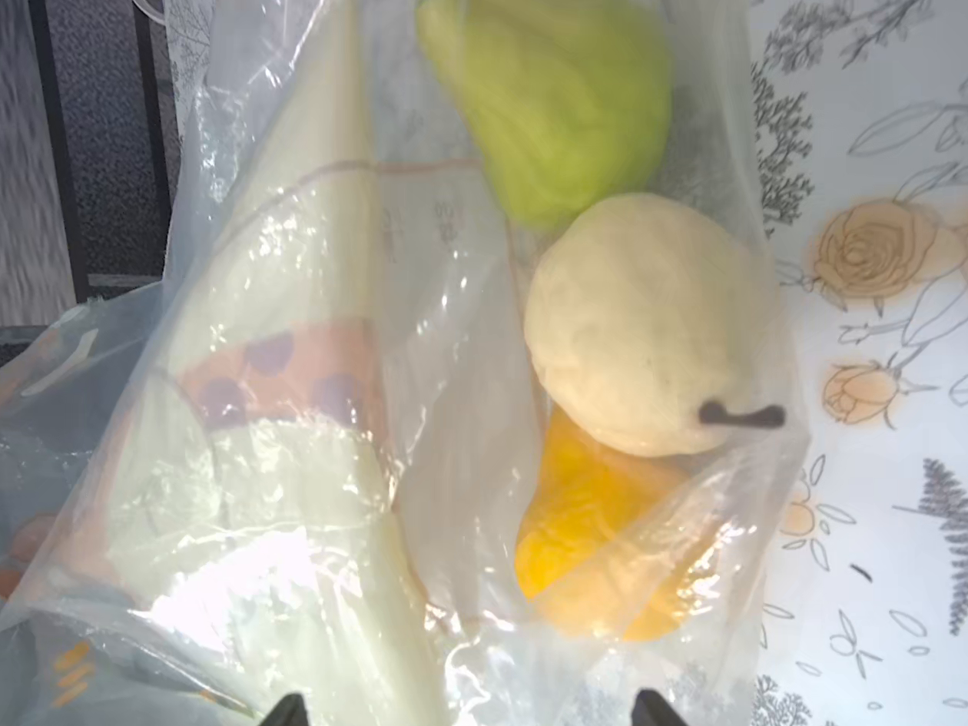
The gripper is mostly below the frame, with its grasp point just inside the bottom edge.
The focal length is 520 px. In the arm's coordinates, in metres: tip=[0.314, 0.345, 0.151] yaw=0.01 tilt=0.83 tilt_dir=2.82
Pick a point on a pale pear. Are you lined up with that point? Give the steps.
Pale pear: pixel (643, 329)
Spot straight below the gripper: (740, 513)
Error right in the picture ≈ -0.006 m
Error up in the picture ≈ 0.064 m
Picture right, in the arm's axes = (cos(yaw), sin(yaw)) = (cos(0.01), sin(0.01)) = (1.000, 0.010)
Picture up, in the arm's axes = (-sin(yaw), cos(yaw)) = (-0.010, 1.000)
Move = error right × picture right + error up × picture up = -0.006 × (1.000, 0.010) + 0.064 × (-0.010, 1.000) = (-0.007, 0.064) m
Target = tip + move = (0.314, 0.345) + (-0.007, 0.064) = (0.307, 0.409) m
Distance to move = √((-0.007)² + 0.064²) = 0.064 m
Lined up (within 0.02 m)? 0.064 ≥ 0.02, so no
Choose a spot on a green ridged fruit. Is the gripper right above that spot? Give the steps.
Green ridged fruit: pixel (549, 97)
Spot straight below the gripper: (740, 513)
Error right in the picture ≈ -0.045 m
Error up in the picture ≈ 0.124 m
Picture right, in the arm's axes = (cos(yaw), sin(yaw)) = (cos(0.01), sin(0.01)) = (1.000, 0.010)
Picture up, in the arm's axes = (-sin(yaw), cos(yaw)) = (-0.010, 1.000)
Move = error right × picture right + error up × picture up = -0.045 × (1.000, 0.010) + 0.124 × (-0.010, 1.000) = (-0.046, 0.124) m
Target = tip + move = (0.314, 0.345) + (-0.046, 0.124) = (0.268, 0.469) m
Distance to move = √((-0.046)² + 0.124²) = 0.132 m
Lined up (within 0.02 m)? 0.132 ≥ 0.02, so no
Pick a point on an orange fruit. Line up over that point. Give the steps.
Orange fruit: pixel (588, 545)
Spot straight below the gripper: (740, 513)
Error right in the picture ≈ -0.019 m
Error up in the picture ≈ 0.004 m
Picture right, in the arm's axes = (cos(yaw), sin(yaw)) = (cos(0.01), sin(0.01)) = (1.000, 0.010)
Picture up, in the arm's axes = (-sin(yaw), cos(yaw)) = (-0.010, 1.000)
Move = error right × picture right + error up × picture up = -0.019 × (1.000, 0.010) + 0.004 × (-0.010, 1.000) = (-0.019, 0.004) m
Target = tip + move = (0.314, 0.345) + (-0.019, 0.004) = (0.295, 0.349) m
Distance to move = √((-0.019)² + 0.004²) = 0.019 m
Lined up before moving (within 0.02 m)? 0.019 < 0.02, so yes
